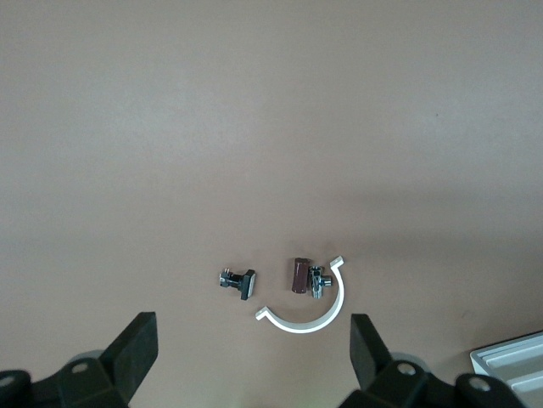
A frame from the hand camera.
farther of the spot at x=456, y=18 and the spot at x=419, y=388 ... The spot at x=456, y=18
the spot at x=225, y=245 observed depth ... 62.4 cm
the spot at x=77, y=76 observed depth ... 57.9 cm
sensor-to-spot at x=517, y=383 distance ... 55.3 cm
measured depth of the spot at x=108, y=185 ... 61.0 cm
the spot at x=319, y=291 z-depth ... 61.4 cm
point-to-point distance the spot at x=419, y=388–the spot at x=108, y=185 ... 63.1 cm
